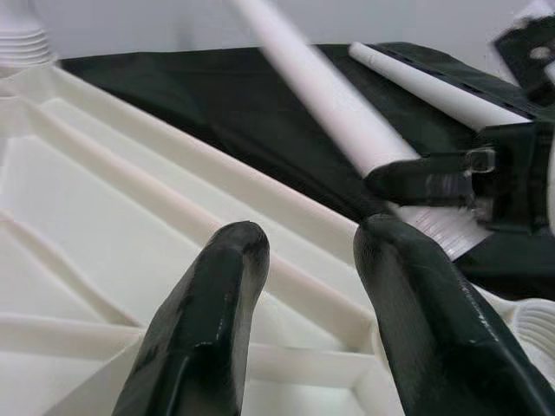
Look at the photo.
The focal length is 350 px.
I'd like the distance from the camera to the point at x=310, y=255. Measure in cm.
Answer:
I'd estimate 21.8 centimeters.
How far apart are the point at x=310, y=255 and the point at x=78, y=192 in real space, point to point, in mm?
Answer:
Roughly 165 millimeters.
